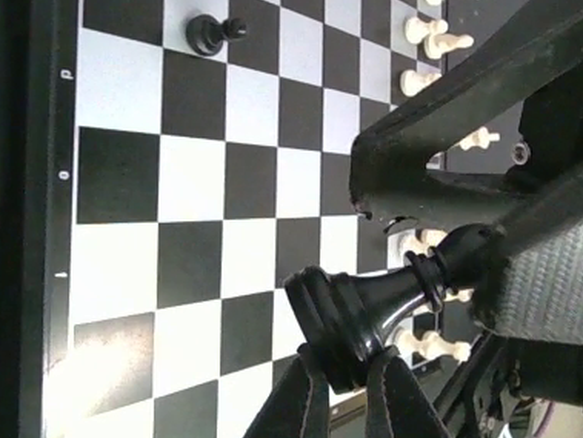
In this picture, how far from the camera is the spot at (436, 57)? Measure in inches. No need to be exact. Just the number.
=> 15
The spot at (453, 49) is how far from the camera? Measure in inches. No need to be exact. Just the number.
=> 16
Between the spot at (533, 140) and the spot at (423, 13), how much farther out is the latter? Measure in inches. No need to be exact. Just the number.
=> 9
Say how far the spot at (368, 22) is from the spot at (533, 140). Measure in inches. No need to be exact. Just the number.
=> 8
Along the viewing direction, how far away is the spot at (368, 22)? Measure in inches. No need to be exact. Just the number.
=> 13
